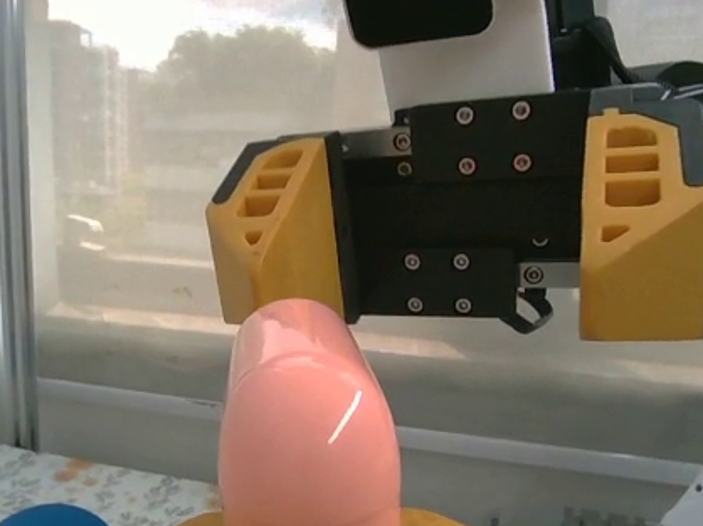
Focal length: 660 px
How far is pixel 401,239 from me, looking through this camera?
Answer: 21.8 centimeters.
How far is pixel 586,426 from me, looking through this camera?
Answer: 81.5 centimeters.
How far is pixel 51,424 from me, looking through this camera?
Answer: 94.2 centimeters.
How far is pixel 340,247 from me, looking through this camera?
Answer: 20.9 centimeters.
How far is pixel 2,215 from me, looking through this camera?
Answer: 84.2 centimeters.
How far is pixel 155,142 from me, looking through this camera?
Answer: 84.7 centimeters.
